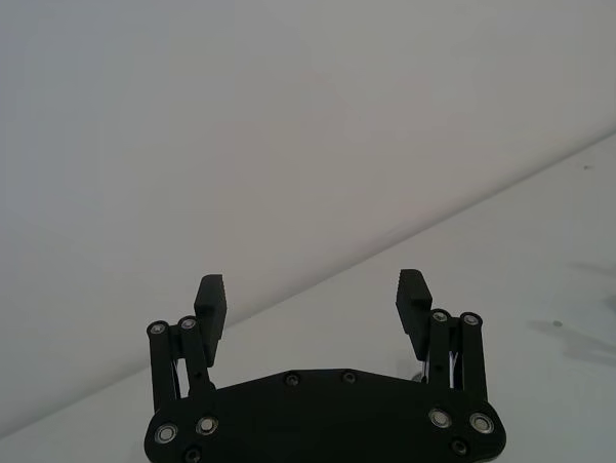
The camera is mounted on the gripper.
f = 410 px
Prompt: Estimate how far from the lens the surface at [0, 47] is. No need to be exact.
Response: About 24 centimeters from the camera.

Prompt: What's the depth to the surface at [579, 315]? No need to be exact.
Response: 32 centimeters from the camera.

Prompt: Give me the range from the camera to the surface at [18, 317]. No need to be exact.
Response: Depth: 30 centimeters.

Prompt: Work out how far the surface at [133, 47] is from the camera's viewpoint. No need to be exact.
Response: It's roughly 28 centimeters from the lens.

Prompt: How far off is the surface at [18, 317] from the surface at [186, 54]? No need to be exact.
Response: About 24 centimeters.

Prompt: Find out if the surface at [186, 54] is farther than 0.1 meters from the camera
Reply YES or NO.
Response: YES

